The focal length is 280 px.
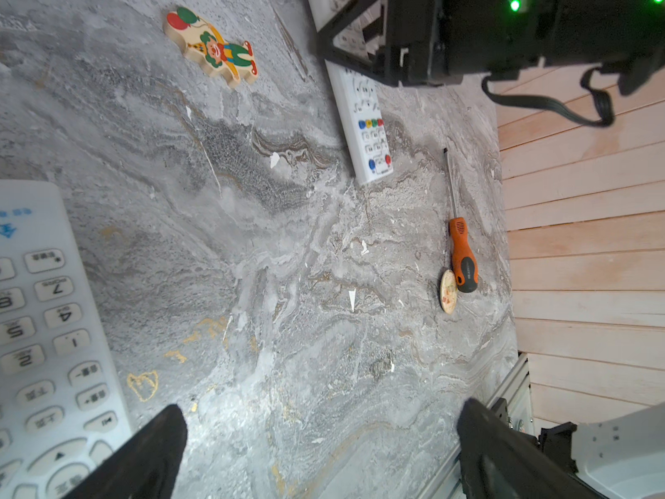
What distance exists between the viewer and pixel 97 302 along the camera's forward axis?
13.0cm

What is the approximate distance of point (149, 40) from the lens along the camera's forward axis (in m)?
0.156

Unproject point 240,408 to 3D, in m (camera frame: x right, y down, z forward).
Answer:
(-0.059, 0.095, 0.175)

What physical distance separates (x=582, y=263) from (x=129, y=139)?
31.70 inches

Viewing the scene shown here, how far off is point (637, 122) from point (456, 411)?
0.621 m

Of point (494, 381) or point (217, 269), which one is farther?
point (494, 381)

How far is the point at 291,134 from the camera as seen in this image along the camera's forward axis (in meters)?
0.224

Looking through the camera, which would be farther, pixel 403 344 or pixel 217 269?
pixel 403 344

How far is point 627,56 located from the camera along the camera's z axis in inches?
6.22

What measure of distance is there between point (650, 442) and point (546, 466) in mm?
395

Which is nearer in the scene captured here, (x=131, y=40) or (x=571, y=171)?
(x=131, y=40)

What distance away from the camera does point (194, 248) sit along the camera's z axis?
0.164 meters

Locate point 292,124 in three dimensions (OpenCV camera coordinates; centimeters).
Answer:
(-3.2, -9.3, 22.6)

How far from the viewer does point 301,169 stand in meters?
0.229

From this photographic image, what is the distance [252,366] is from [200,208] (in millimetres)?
101

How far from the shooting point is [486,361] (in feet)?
1.624

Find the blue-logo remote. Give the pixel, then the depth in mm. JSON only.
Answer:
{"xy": [13, 337], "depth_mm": 95}

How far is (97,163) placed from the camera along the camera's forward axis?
5.31 inches
